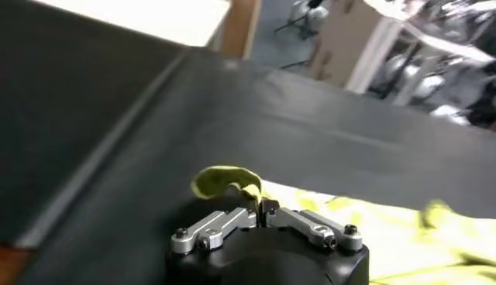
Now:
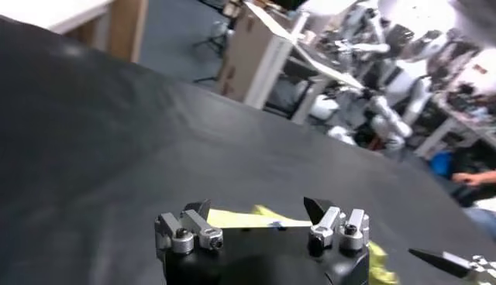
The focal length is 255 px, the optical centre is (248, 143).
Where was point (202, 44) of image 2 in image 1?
[284, 28]
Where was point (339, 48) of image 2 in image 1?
[448, 12]
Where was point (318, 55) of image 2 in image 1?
[428, 27]
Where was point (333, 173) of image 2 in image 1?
[483, 166]
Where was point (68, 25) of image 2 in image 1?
[210, 38]
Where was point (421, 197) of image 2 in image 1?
out of view
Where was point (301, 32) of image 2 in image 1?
[404, 2]
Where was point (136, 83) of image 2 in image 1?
[283, 87]
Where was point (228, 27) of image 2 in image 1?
[309, 6]
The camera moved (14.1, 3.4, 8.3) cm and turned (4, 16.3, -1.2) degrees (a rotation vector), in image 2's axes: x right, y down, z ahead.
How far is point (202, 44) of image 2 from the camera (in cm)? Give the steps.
Match in image 1: (284, 28)
Lens distortion: small
Without the rotation = (284, 28) rotated by (-4, -16.3, 1.2) degrees = (213, 49)
Parallax in x = 213 - 202 = 11 px
Pixels from centre = 213 - 248 = -35 px
Depth = (focal length · move right - pixels from centre · move ahead) / parallax = (255 · 14.1 - (-35) · 8.3) / 11 = (3595.5 - (-290.5)) / 11 = 3886 / 11 = 353.3 cm
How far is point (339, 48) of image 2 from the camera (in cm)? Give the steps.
Match in image 1: (448, 12)
Lens distortion: small
Without the rotation = (448, 12) rotated by (-4, -16.3, 1.2) degrees = (348, 54)
Parallax in x = 348 - 339 = 9 px, too small to triangulate
Depth by eye ≈ 263.2 cm
